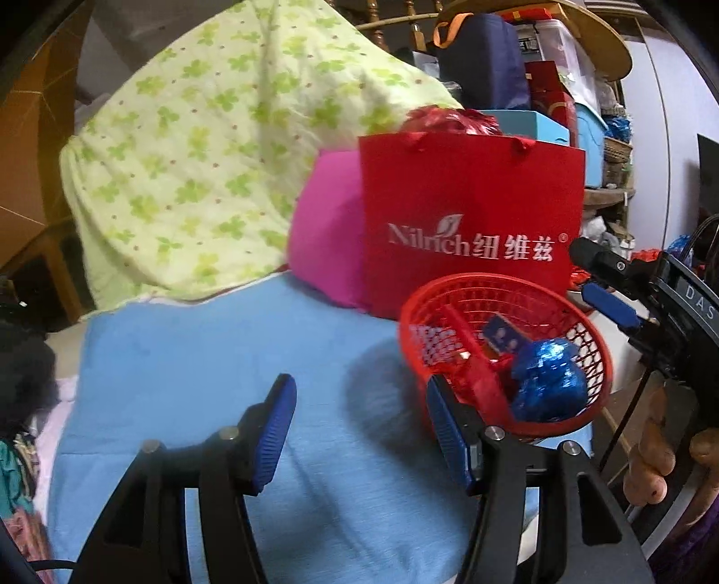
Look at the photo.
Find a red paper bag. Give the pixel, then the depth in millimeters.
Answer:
468,216, 343 millimetres
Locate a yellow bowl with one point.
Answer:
I don't see the yellow bowl anywhere in the frame.
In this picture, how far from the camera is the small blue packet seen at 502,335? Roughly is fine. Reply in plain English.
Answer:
It's about 309 millimetres away.
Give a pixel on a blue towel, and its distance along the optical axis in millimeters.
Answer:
216,360, 463 millimetres
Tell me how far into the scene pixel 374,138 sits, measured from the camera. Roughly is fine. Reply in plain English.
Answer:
Roughly 358 millimetres from the viewpoint.
